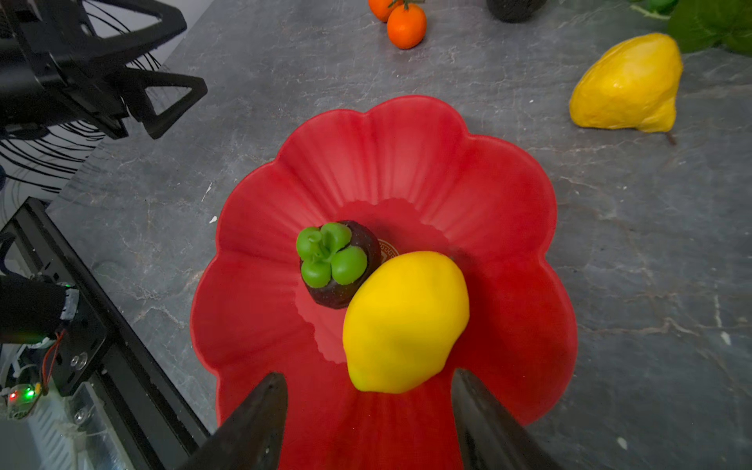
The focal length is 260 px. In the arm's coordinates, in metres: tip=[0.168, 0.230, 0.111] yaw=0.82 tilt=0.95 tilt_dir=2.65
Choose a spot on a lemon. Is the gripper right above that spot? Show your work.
Lemon: at (402, 322)
Spot straight below the gripper: (397, 376)
Offset right in the picture ≈ 0.006 m
Offset up in the picture ≈ 0.024 m
Picture right, in the arm's axes = (cos(yaw), sin(yaw)) = (cos(0.82), sin(0.82)) = (0.682, 0.731)
Picture up, in the arm's axes = (-sin(yaw), cos(yaw)) = (-0.731, 0.682)
Move = offset right · picture right + offset up · picture up = 0.006 · (0.682, 0.731) + 0.024 · (-0.731, 0.682) = (-0.013, 0.021) m
Goal = tip + move = (0.168, 0.230) + (-0.013, 0.021) = (0.155, 0.251) m
Distance to move = √((-0.013)² + 0.021²) = 0.025 m
Lined up (within 0.02 m)? 0.025 ≥ 0.02, so no
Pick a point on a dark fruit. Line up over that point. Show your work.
Dark fruit: at (337, 265)
Spot straight below the gripper: (397, 376)
Offset right in the picture ≈ -0.031 m
Offset up in the picture ≈ 0.057 m
Picture right, in the arm's axes = (cos(yaw), sin(yaw)) = (cos(0.82), sin(0.82)) = (0.682, 0.731)
Picture up, in the arm's axes = (-sin(yaw), cos(yaw)) = (-0.731, 0.682)
Move = offset right · picture right + offset up · picture up = -0.031 · (0.682, 0.731) + 0.057 · (-0.731, 0.682) = (-0.063, 0.016) m
Goal = tip + move = (0.168, 0.230) + (-0.063, 0.016) = (0.105, 0.246) m
Distance to move = √((-0.063)² + 0.016²) = 0.065 m
Already lined up (within 0.02 m)? 0.065 ≥ 0.02, so no
